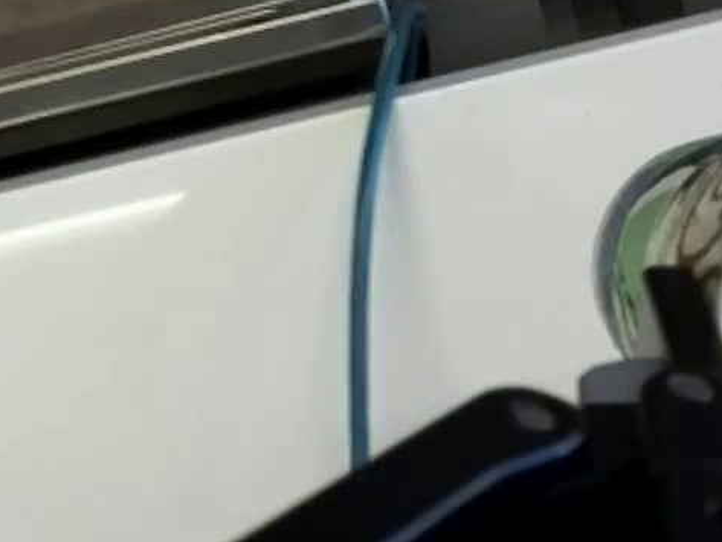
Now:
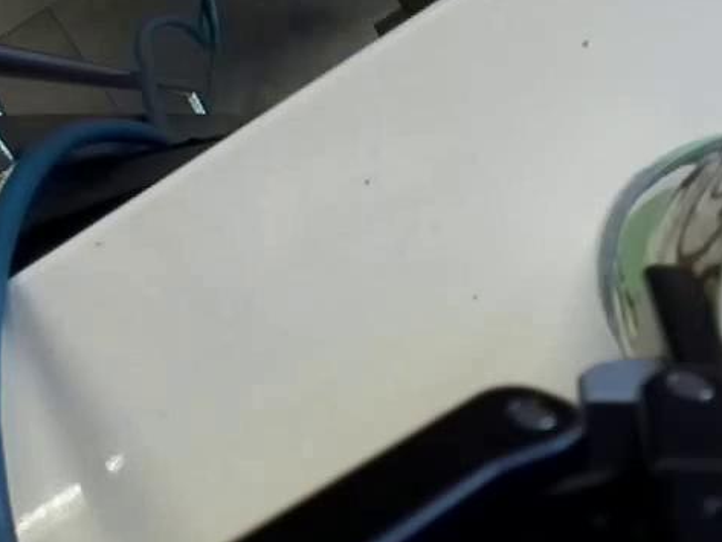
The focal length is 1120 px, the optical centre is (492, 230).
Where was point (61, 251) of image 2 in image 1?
[422, 91]
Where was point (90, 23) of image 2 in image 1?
out of view
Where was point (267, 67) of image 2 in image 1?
out of view
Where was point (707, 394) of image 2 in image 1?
on the gripper
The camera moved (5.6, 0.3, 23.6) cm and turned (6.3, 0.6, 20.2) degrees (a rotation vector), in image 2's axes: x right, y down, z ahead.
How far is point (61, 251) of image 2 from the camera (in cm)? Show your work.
In image 1: (422, 91)
Lens distortion: small
Without the rotation = (422, 91) rotated by (-6.3, -0.6, -20.2) degrees = (389, 247)
Disparity in x = 389 - 61 = 328 px
Pixels from centre = 389 - 492 = -103 px
Depth = (focal length * move right - pixels from centre * move ahead) / disparity = (1120 * 5.6 - (-103) * 23.6) / 328 = (6272 - (-2430.8)) / 328 = 8702.8 / 328 = 26.5 cm
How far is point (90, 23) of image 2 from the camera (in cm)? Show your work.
In image 1: out of view, so can't triangulate
Depth: about 107.5 cm
